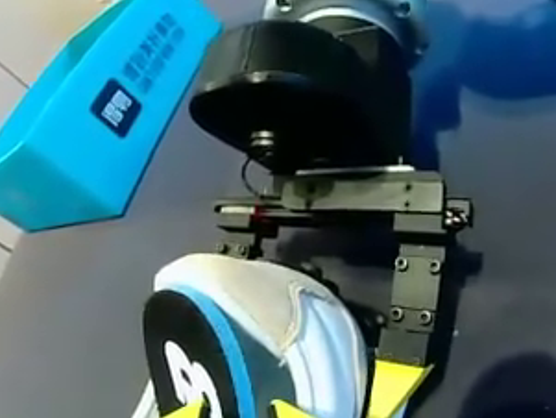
Guess how far the surface at x=78, y=82 is from the lens. around 36.6 centimetres
the surface at x=13, y=393 vs the surface at x=536, y=91, which is further away the surface at x=13, y=393
Is the surface at x=104, y=115 less than 80 centimetres from the camera? Answer yes or no. yes
Now find how far the surface at x=13, y=393 is from the surface at x=385, y=130. around 46.4 centimetres
Could you figure out which of the surface at x=329, y=263 and the surface at x=385, y=130 is farther away? the surface at x=329, y=263
Guess how far the surface at x=85, y=135 is from the lens. around 37.2 centimetres
Give me the direct distance from the surface at x=329, y=263 to the surface at x=104, y=115. around 30.2 centimetres
